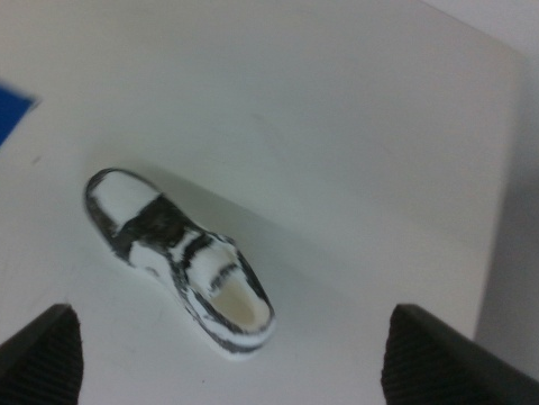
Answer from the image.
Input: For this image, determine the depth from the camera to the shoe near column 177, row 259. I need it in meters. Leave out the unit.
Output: 0.318
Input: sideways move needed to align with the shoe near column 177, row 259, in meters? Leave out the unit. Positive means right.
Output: -0.028
